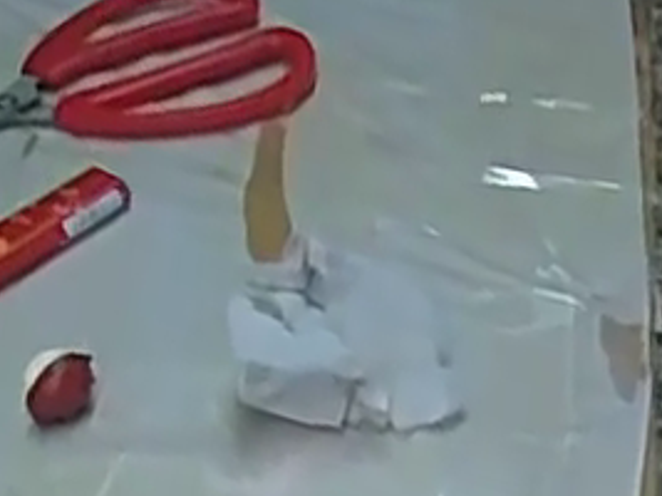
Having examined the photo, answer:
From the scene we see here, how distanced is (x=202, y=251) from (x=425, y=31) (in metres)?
0.144

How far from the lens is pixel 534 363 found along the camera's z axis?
0.410 meters

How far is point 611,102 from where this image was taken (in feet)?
1.698

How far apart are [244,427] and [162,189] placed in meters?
0.115

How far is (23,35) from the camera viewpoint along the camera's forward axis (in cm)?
57.9

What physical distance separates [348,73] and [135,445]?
18.6cm

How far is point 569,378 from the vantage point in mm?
405

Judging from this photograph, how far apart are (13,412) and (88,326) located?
3.7 cm

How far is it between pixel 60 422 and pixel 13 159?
0.456 feet

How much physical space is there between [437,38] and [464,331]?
165 millimetres

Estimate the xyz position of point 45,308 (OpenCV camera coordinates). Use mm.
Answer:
(-79, 17, 436)

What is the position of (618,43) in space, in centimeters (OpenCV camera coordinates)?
(10.1, -7.1, 55.2)

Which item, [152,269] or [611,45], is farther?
[611,45]

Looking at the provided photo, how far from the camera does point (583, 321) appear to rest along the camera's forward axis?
0.423 metres

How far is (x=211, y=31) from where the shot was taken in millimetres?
558

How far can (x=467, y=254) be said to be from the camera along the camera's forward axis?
45.1cm

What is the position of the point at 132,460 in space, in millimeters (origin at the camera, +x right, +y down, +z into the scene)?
(-50, 53, 389)

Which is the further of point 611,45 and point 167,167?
point 611,45

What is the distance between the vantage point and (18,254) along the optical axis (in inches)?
17.69

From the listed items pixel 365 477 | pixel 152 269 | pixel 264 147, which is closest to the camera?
pixel 365 477

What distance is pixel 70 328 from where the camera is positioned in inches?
16.94

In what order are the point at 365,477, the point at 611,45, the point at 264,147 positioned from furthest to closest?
1. the point at 611,45
2. the point at 264,147
3. the point at 365,477

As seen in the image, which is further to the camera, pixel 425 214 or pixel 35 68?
pixel 35 68
